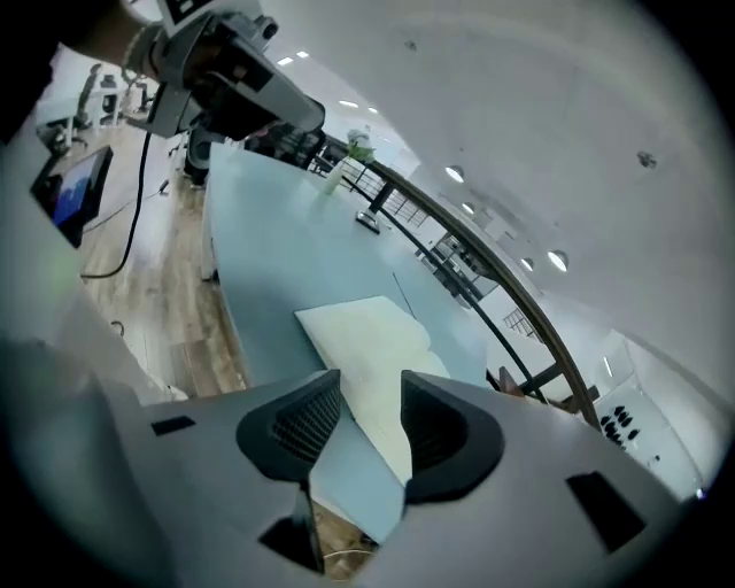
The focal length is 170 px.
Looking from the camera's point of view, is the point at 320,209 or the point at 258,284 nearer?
the point at 258,284

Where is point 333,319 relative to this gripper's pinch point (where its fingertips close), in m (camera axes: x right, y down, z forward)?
(-0.044, -0.010, 0.138)

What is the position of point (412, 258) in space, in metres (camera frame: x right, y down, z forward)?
(0.196, -0.140, 0.748)

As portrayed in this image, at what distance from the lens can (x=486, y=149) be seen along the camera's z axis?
8.668 feet

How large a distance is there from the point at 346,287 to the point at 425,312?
0.788 ft

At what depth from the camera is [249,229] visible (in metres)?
0.27

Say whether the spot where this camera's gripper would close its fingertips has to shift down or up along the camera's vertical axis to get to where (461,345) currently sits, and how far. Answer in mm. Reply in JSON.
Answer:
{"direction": "down", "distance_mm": 103}

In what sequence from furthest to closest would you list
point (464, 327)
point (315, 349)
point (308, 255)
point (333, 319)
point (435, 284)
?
1. point (435, 284)
2. point (464, 327)
3. point (308, 255)
4. point (333, 319)
5. point (315, 349)

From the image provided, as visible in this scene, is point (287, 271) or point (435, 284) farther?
point (435, 284)

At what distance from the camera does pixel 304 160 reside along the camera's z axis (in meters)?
0.94

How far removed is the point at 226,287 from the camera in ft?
0.58

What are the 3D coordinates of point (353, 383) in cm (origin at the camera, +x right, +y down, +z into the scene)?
(-1.9, 11.1, 19.2)

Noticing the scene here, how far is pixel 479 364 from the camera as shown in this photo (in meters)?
0.43

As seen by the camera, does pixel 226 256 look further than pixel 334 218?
No

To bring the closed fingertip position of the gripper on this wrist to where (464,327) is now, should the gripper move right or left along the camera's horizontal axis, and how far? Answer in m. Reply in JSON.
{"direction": "right", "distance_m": 0.350}

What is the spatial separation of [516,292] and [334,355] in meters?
0.87

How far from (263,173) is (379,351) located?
2.193 feet

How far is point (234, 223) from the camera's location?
25.4 cm

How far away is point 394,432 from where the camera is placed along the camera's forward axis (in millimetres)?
171

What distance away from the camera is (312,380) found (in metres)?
0.08

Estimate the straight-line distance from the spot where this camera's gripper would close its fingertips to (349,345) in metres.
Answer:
0.13

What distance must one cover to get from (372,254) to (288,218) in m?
0.25

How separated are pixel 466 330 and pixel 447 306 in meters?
0.11

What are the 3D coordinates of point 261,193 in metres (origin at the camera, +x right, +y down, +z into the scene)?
(-0.284, -0.257, 0.380)

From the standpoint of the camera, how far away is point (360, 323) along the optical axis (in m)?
0.27

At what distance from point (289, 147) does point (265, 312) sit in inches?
47.47

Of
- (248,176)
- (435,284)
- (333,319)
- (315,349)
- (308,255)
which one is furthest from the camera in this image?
(435,284)
